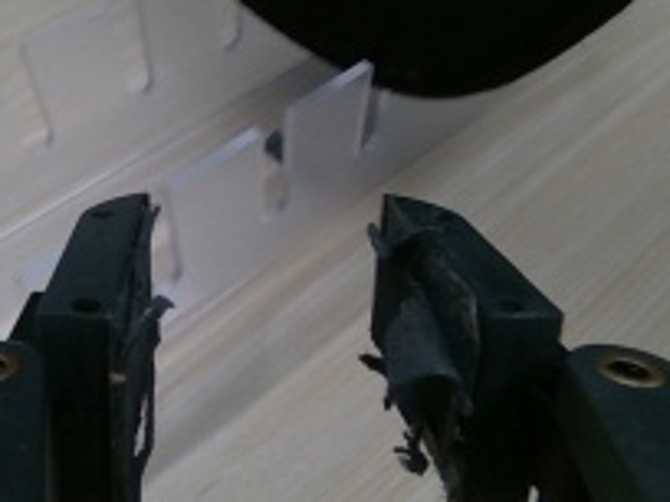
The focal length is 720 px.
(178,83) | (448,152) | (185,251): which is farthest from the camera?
(448,152)

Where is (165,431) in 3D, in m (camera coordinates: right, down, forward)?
(-0.049, 0.052, 0.200)

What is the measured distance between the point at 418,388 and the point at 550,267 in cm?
17.5

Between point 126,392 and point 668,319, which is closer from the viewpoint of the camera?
point 126,392

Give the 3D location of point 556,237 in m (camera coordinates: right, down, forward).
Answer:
(0.074, -0.005, 0.260)

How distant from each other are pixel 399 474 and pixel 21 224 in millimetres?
143

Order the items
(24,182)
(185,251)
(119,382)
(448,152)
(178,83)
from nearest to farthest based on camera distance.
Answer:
(119,382)
(185,251)
(24,182)
(178,83)
(448,152)

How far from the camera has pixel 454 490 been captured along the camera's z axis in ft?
0.287

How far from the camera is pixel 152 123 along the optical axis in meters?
0.241

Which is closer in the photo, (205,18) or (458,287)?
(458,287)

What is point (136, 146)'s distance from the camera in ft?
0.795

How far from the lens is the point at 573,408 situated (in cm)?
7.5

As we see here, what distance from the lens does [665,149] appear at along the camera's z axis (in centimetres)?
29.1

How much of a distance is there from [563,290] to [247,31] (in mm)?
137

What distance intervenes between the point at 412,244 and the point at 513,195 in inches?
6.97

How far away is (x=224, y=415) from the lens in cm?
20.6

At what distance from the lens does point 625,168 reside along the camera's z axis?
0.282 meters

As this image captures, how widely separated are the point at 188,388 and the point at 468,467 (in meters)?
0.137

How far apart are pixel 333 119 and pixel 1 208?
11.0 cm

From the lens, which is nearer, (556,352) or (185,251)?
(556,352)

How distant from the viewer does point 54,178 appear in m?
0.222

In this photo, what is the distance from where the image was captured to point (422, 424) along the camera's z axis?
9.1 centimetres

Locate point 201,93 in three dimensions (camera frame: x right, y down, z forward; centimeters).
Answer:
(-4.8, -5.7, 25.0)
